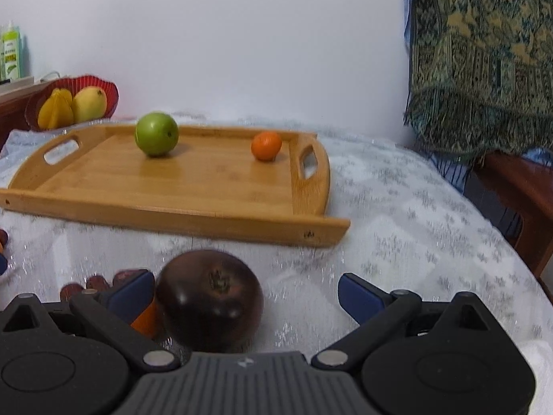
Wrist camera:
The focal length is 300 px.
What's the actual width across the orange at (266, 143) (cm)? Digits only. 3.8
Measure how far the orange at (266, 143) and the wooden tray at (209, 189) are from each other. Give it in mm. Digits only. 100
